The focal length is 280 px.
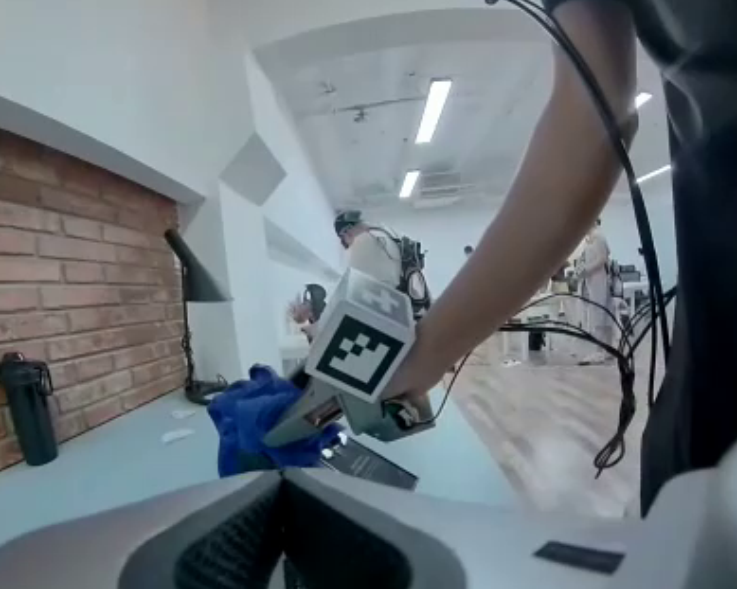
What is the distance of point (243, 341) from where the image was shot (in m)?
0.923

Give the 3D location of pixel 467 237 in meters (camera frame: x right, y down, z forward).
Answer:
(1.928, -1.102, 5.742)

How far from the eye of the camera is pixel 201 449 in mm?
403

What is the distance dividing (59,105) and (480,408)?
10.831ft

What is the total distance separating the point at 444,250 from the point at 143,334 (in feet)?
18.325

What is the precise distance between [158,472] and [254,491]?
0.426m

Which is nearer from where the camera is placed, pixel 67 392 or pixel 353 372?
pixel 353 372

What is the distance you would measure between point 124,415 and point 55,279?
385mm

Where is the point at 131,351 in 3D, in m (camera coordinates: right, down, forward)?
(-0.634, 0.148, 0.590)

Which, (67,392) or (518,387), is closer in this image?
(67,392)

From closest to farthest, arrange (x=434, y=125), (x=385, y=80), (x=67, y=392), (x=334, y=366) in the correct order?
1. (x=334, y=366)
2. (x=67, y=392)
3. (x=385, y=80)
4. (x=434, y=125)

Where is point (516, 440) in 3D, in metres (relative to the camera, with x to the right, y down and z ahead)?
(1.185, 1.062, 2.046)

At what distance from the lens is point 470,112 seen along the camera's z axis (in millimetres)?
3845

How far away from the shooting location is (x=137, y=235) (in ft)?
2.197

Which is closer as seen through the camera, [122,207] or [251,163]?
[122,207]

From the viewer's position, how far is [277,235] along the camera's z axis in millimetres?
1949

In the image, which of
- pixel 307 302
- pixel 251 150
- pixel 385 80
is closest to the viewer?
pixel 251 150

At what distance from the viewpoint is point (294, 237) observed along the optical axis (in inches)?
85.89

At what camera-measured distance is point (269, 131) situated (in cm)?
108.6

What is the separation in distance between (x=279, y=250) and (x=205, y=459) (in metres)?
2.038

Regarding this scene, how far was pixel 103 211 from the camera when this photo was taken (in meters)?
0.540

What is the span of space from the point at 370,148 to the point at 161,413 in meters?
4.715

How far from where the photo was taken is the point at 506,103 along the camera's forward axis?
11.998 ft
